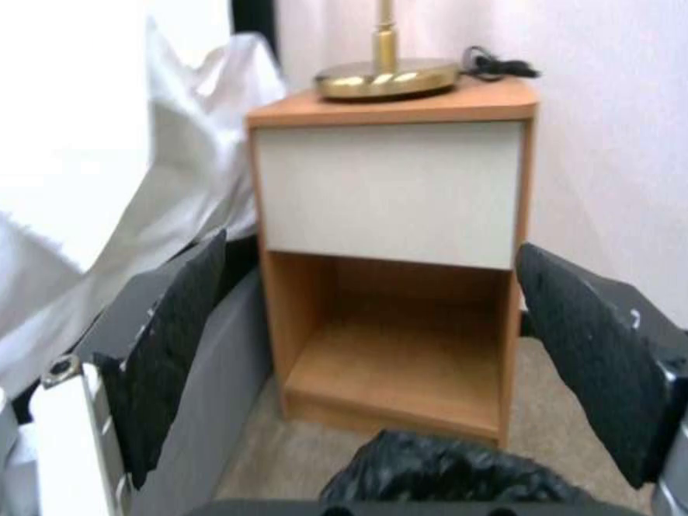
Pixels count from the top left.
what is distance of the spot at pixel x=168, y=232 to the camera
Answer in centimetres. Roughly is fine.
The camera is 43 cm from the spot at pixel x=168, y=232.
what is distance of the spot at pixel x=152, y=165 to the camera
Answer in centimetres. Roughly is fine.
The camera is 40 cm from the spot at pixel x=152, y=165.
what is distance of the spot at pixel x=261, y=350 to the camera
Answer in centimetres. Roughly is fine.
The camera is 77 cm from the spot at pixel x=261, y=350.
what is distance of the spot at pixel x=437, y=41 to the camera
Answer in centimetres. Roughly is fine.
The camera is 66 cm from the spot at pixel x=437, y=41.
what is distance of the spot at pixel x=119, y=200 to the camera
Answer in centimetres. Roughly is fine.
The camera is 30 cm from the spot at pixel x=119, y=200.
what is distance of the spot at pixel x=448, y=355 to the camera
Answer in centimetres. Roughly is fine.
The camera is 73 cm from the spot at pixel x=448, y=355.
